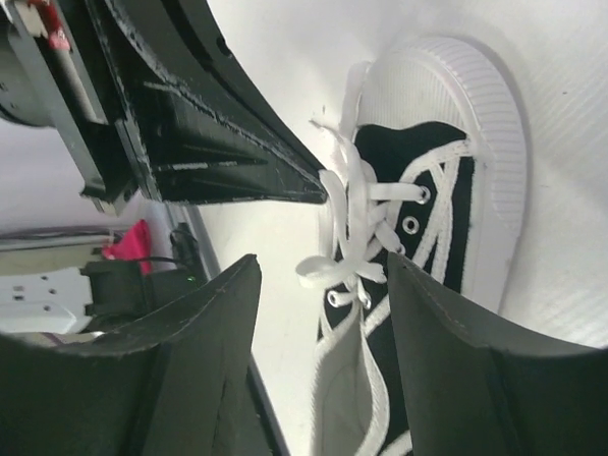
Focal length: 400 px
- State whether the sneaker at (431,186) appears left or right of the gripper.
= right
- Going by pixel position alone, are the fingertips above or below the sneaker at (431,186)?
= below
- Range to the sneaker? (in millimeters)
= 188
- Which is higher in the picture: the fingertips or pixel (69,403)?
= the fingertips
